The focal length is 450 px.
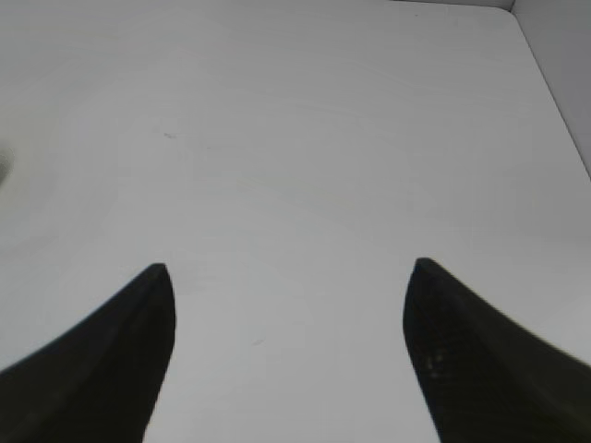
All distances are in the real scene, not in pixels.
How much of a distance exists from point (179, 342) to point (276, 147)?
0.20 meters

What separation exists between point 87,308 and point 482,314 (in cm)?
31.2

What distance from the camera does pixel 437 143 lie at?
1.481ft

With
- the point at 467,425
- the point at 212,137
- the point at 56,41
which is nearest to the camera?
the point at 467,425

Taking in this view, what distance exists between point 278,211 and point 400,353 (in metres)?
0.15

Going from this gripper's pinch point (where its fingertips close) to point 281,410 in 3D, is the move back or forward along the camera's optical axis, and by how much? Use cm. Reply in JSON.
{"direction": "forward", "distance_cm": 17.5}

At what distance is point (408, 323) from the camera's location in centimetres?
12.0

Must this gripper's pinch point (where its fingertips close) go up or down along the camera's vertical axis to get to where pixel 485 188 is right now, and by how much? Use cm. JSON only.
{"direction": "up", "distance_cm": 4.0}

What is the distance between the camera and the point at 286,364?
31.4 cm

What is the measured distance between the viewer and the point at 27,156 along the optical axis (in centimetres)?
42.1

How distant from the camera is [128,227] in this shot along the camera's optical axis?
0.38 m

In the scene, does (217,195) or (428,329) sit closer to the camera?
(428,329)

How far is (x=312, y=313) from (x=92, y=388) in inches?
10.81

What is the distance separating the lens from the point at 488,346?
81mm

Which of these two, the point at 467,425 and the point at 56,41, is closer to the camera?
the point at 467,425

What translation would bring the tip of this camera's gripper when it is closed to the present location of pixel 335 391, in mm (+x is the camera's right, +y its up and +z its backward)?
(27, -100, -183)

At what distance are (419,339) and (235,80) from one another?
1.424ft

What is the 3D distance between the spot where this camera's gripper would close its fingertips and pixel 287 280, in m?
0.23

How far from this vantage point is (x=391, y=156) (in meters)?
0.44

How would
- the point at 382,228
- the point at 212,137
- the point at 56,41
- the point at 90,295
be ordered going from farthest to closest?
the point at 56,41
the point at 212,137
the point at 382,228
the point at 90,295

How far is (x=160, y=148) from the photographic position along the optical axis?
43.3 cm

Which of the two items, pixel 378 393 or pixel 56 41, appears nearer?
pixel 378 393

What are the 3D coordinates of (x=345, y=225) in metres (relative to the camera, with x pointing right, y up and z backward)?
(0.041, -0.018, -0.387)

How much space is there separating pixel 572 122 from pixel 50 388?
1.719 feet

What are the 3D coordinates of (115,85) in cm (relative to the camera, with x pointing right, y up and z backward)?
(-19.4, 12.7, -48.7)

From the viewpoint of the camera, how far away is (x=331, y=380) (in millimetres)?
309

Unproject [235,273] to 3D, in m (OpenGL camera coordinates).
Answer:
(-0.048, -0.054, -0.355)
